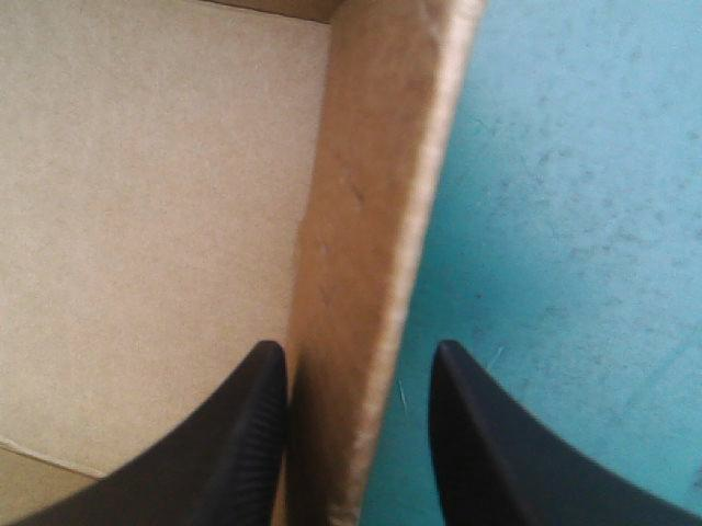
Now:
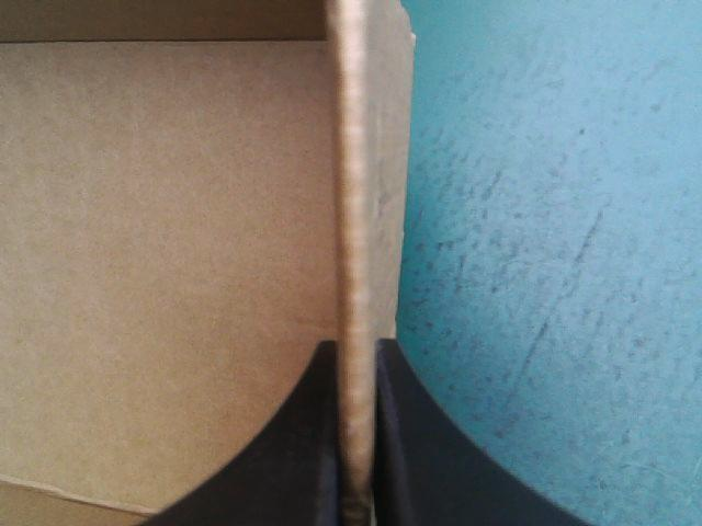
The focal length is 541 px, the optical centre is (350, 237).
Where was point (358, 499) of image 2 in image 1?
on the gripper
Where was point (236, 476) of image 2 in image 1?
on the gripper
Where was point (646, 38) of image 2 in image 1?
out of view
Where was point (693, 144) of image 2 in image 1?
out of view
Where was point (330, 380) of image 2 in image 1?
on the gripper
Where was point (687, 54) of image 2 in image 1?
out of view
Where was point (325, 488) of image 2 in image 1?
on the gripper
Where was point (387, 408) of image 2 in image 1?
on the gripper
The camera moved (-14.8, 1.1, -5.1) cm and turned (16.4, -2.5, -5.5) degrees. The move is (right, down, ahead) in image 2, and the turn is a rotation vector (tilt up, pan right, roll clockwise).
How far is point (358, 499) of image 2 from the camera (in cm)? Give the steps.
Same point in image 1: it moves with the camera, so can't triangulate
Depth by eye ~ 9.3 cm
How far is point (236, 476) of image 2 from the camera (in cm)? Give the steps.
Same point in image 1: it moves with the camera, so can't triangulate
Depth by eye ~ 7.0 cm
